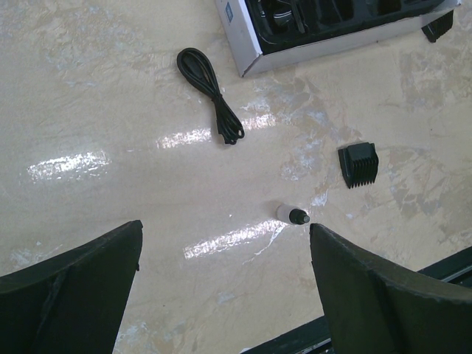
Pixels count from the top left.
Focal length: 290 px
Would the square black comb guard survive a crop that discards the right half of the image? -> no
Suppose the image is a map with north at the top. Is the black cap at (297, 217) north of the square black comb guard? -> no
